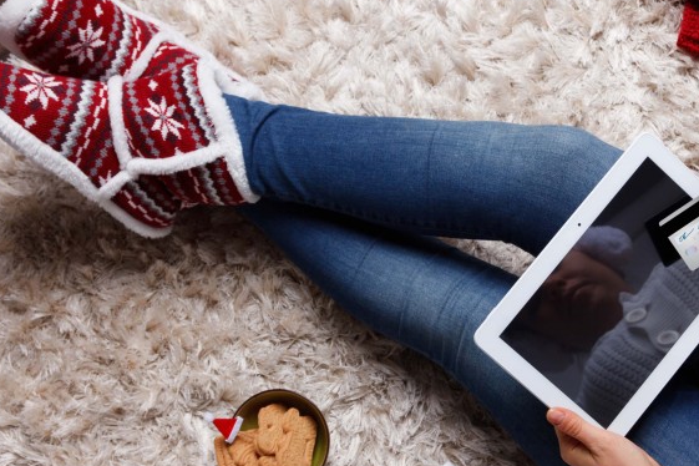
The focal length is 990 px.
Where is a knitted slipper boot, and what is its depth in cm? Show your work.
Location: (92, 35)
Edge pixels: (0, 8), (257, 90)
Size in the image = √((257 - 0)² + (90 - 8)²) = 270 px
True size ≈ 29.4 cm
Distance = focal length × true size / size in the image = 990 × 29.4 / 270 = 107.8 cm
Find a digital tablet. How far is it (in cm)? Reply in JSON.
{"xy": [624, 288], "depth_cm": 90.0}
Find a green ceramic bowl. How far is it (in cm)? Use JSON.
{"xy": [303, 409], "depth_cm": 105.0}
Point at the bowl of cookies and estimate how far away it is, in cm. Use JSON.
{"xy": [275, 444], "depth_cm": 102.3}
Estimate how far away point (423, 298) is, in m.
0.99
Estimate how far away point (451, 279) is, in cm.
99.4
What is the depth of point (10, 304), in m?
1.10
